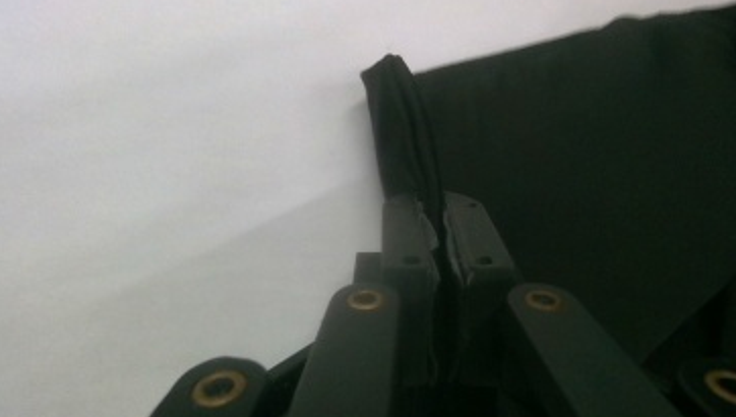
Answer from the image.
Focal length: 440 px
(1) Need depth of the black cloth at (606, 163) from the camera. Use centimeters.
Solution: 15.6cm
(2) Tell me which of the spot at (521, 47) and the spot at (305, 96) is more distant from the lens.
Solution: The spot at (521, 47)
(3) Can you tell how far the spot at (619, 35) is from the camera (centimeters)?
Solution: 18.3cm
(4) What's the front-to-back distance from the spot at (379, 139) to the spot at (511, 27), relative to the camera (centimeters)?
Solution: 5.3cm
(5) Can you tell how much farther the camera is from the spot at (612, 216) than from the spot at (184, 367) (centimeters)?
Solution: 4.5cm
